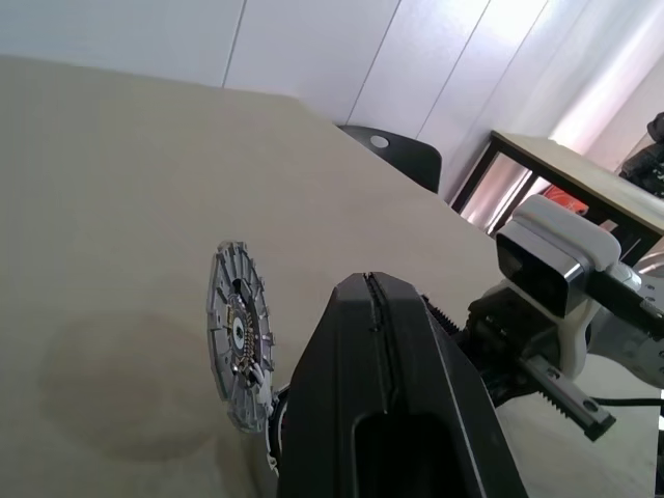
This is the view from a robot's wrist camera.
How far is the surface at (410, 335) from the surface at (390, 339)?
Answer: approx. 0.3 cm
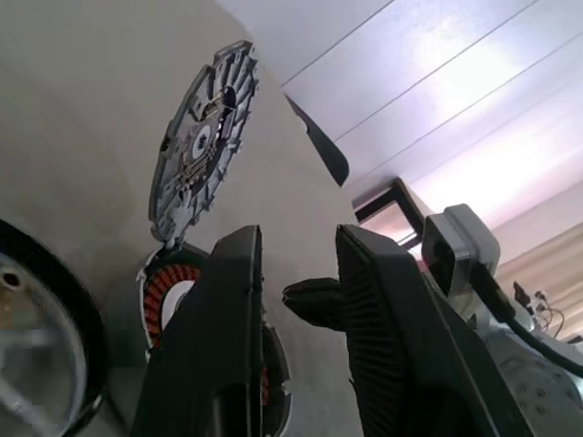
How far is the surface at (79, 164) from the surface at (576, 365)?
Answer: approx. 29.3 cm
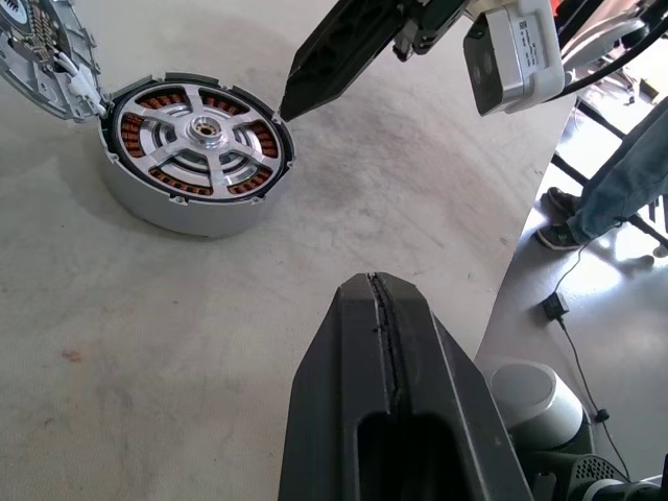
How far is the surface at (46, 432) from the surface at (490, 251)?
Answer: approx. 26.4 cm
